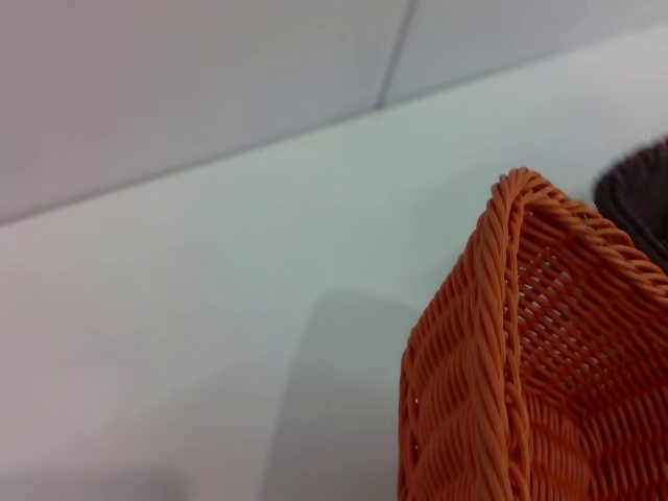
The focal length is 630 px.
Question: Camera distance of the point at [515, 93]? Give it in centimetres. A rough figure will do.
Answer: ~66 cm

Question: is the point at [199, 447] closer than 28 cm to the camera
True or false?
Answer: False

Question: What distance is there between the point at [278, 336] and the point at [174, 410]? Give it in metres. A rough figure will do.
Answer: ~0.08 m

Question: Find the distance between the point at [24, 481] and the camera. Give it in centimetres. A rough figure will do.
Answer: ~34 cm

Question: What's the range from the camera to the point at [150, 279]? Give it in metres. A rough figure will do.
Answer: ~0.44 m

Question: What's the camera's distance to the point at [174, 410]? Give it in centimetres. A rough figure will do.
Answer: ~38 cm

